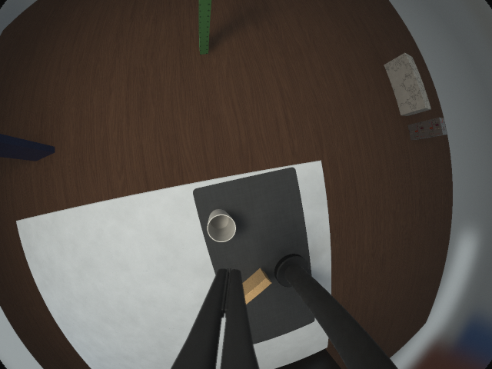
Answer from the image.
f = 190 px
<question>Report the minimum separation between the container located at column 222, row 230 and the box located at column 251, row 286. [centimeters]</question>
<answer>13.6 centimeters.</answer>
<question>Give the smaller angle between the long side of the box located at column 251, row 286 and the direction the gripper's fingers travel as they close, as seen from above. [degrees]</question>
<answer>44 deg.</answer>
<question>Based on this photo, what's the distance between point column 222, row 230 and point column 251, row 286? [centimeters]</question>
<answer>14.9 centimeters.</answer>
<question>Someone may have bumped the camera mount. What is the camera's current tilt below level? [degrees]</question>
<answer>79 deg.</answer>
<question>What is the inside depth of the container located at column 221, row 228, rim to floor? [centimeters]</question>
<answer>8.0 centimeters.</answer>
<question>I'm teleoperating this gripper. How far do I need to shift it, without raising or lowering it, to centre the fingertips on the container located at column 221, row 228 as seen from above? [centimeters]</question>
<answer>2.1 centimeters.</answer>
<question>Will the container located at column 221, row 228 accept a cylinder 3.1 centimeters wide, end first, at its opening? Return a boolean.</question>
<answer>True</answer>
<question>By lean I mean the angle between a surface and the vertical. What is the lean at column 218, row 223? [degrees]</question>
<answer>90 deg.</answer>
